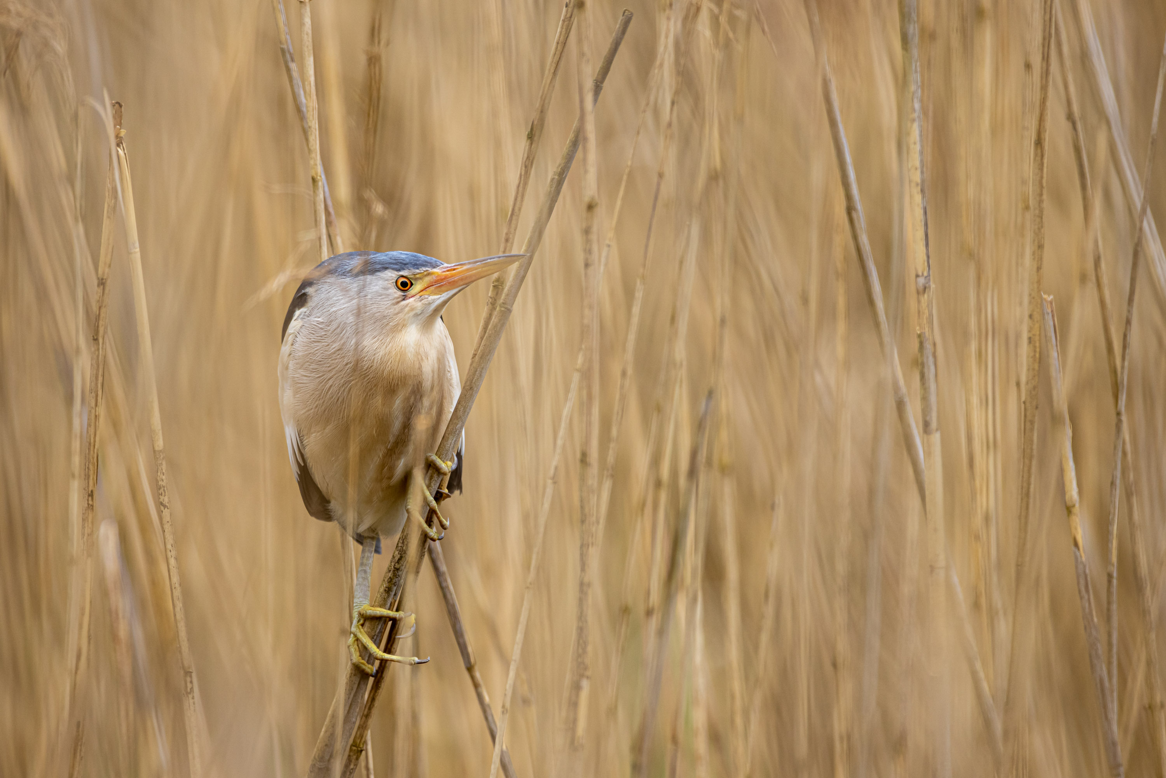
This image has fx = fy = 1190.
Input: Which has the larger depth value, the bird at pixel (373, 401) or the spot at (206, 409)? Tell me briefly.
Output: Probably the spot at (206, 409).
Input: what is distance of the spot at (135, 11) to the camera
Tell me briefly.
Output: Looks like 56.8 cm.
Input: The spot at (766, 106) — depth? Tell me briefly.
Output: Close to 58.4 cm.
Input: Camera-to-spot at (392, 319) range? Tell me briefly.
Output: Around 45.7 cm.
